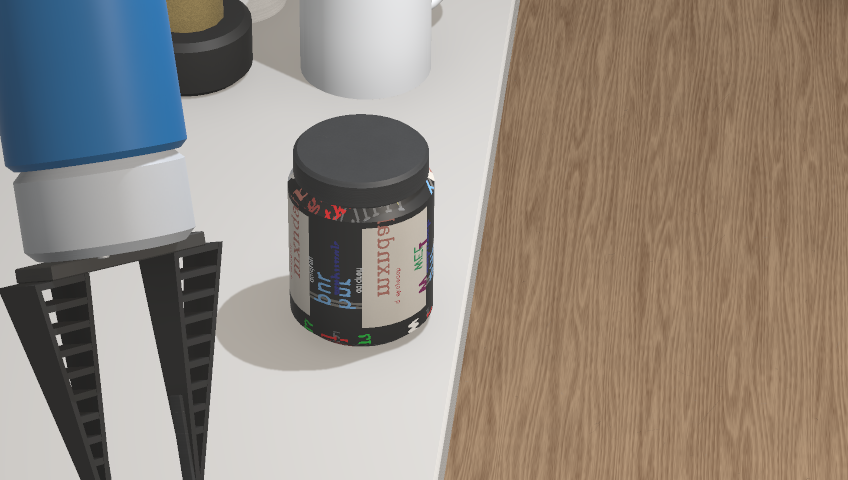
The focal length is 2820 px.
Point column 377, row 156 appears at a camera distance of 4.5 ft.
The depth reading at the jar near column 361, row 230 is 4.5 ft.
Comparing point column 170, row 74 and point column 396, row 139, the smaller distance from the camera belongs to point column 170, row 74.
